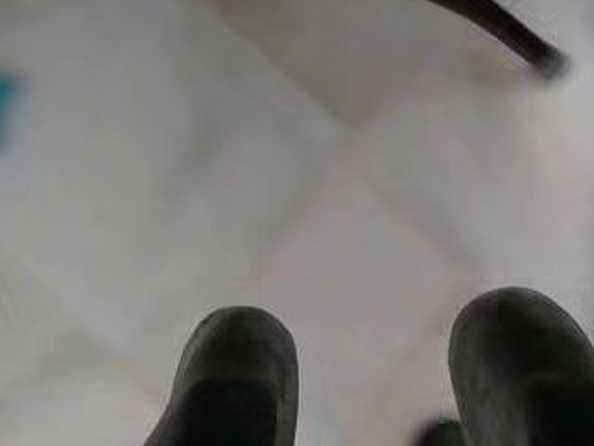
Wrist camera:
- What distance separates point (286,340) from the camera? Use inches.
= 3.7
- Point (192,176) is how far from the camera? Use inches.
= 27.1
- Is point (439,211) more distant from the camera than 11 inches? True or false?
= true
